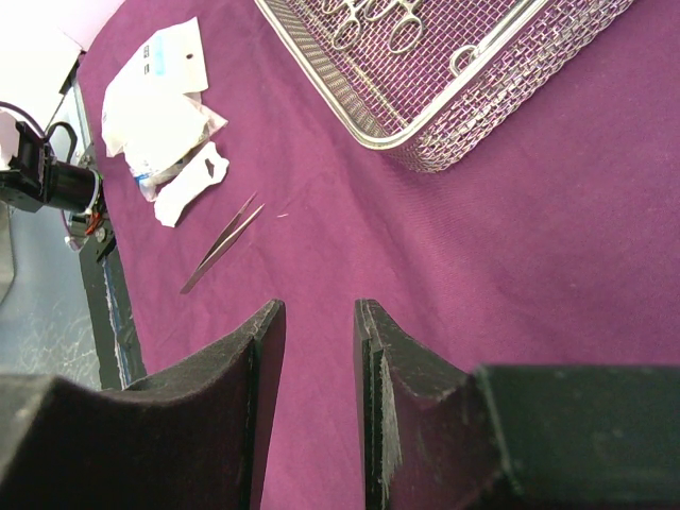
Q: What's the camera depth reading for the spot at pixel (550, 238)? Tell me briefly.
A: Somewhere near 22.3 centimeters.
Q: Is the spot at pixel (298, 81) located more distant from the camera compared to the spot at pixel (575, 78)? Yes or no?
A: Yes
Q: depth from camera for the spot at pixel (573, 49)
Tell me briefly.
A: About 22.0 centimeters from the camera.
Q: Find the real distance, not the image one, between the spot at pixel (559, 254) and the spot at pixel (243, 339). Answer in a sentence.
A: I get 18.4 centimeters.
